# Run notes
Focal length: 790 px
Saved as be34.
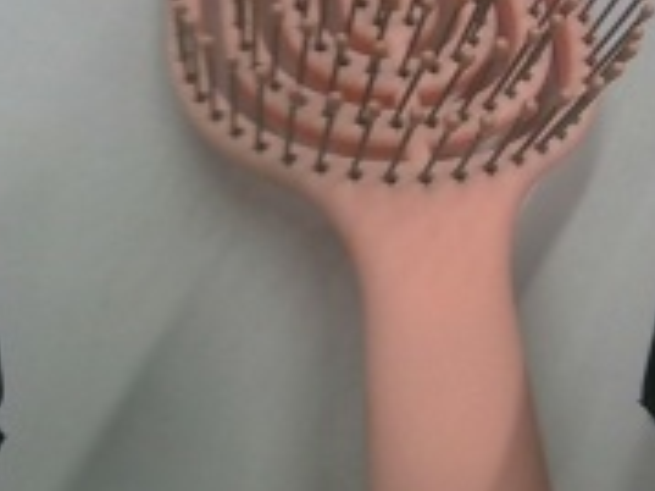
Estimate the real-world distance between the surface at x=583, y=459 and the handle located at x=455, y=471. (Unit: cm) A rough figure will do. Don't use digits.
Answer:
four centimetres
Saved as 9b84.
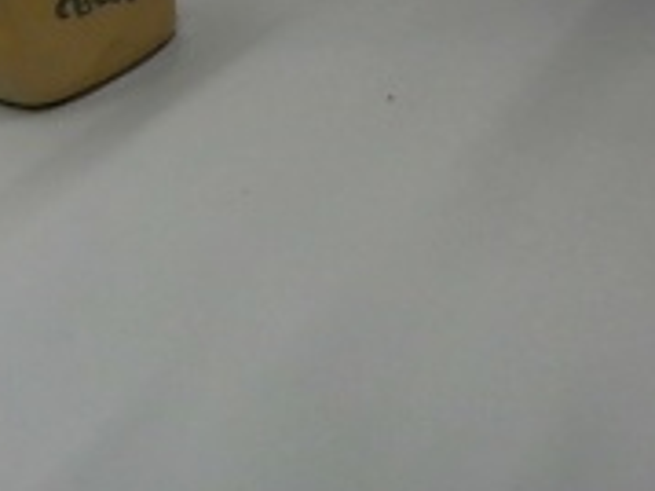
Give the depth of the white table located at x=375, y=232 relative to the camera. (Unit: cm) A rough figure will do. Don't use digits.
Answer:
twenty-one centimetres
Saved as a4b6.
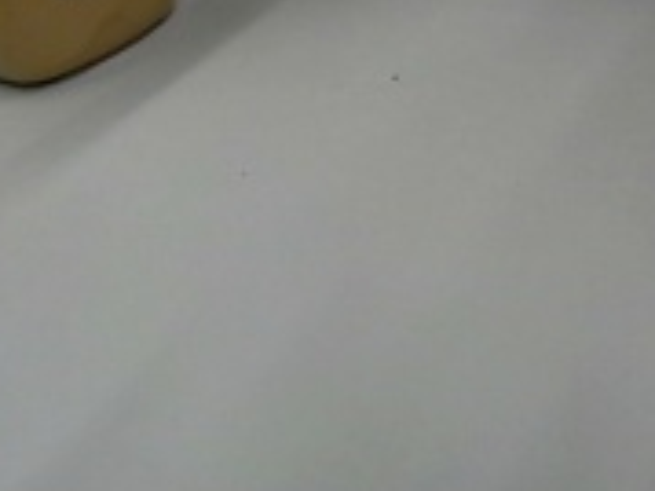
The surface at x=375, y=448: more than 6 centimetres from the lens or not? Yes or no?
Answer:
yes
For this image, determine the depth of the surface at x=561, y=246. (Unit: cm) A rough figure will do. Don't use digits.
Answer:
nineteen centimetres
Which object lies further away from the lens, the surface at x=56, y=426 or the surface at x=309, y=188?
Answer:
the surface at x=309, y=188
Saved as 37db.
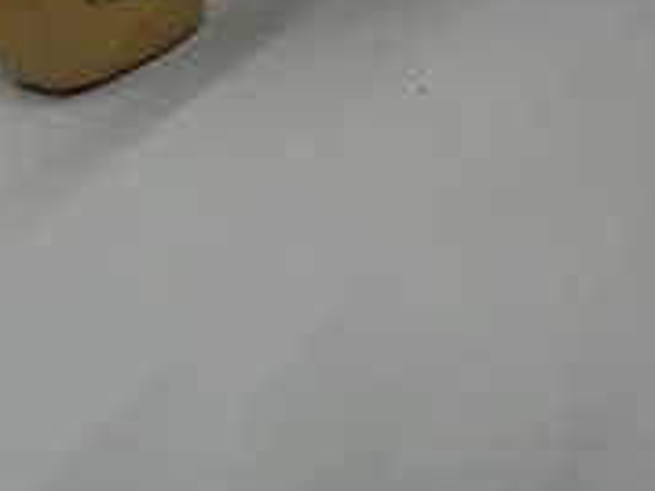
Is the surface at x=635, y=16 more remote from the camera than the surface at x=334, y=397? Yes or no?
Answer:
yes
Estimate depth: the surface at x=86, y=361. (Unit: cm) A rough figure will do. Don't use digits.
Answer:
eighteen centimetres
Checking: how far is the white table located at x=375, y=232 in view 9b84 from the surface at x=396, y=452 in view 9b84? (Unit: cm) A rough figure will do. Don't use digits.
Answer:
seven centimetres
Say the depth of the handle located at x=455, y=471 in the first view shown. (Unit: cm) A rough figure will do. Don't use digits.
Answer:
nine centimetres
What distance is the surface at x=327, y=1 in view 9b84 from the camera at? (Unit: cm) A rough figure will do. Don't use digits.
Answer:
thirty-two centimetres
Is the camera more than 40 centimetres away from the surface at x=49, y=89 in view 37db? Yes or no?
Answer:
no
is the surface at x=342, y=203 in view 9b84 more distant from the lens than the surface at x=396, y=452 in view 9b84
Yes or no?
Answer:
yes
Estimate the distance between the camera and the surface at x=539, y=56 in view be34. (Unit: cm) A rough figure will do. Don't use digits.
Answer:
thirteen centimetres
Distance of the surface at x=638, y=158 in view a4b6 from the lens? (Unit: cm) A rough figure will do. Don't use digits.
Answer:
twenty-one centimetres
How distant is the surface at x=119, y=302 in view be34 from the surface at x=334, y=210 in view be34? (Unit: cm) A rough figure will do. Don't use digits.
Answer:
four centimetres
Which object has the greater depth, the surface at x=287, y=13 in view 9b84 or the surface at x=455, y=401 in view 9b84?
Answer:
the surface at x=287, y=13 in view 9b84
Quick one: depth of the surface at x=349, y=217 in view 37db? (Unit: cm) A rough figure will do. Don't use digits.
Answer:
twenty-one centimetres
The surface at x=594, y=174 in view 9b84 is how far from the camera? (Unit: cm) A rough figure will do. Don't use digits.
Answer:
twenty-two centimetres
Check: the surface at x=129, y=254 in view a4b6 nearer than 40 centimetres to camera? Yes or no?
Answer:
yes
